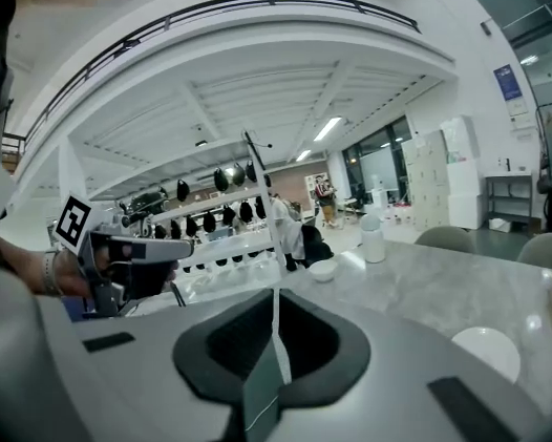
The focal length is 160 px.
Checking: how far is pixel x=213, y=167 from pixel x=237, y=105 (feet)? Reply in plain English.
It's about 4.5 ft.

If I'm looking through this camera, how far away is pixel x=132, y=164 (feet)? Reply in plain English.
8.6 ft.

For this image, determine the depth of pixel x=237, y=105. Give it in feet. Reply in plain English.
Depth: 7.2 ft.

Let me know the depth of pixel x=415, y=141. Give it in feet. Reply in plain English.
I'd estimate 7.4 ft.

